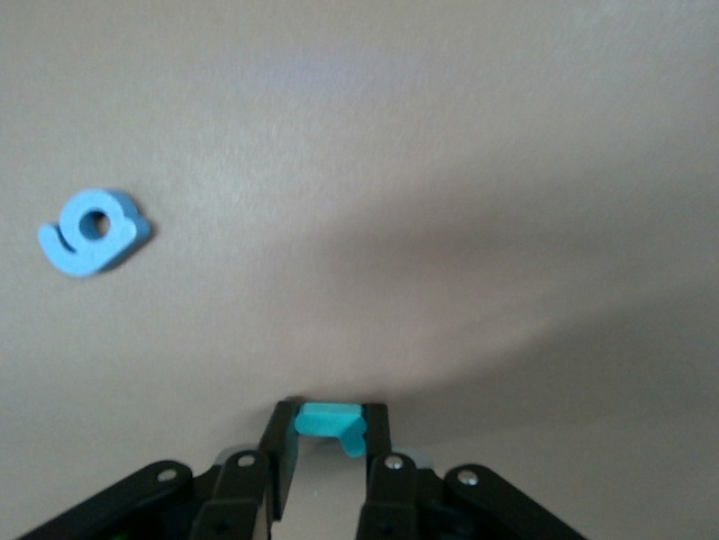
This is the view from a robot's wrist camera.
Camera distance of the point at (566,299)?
14.9 centimetres

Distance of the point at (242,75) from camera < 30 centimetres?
Yes

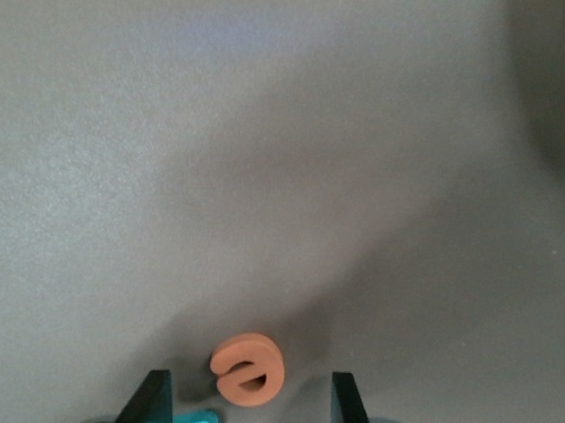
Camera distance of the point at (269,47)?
14.9 centimetres

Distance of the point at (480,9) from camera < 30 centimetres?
Yes

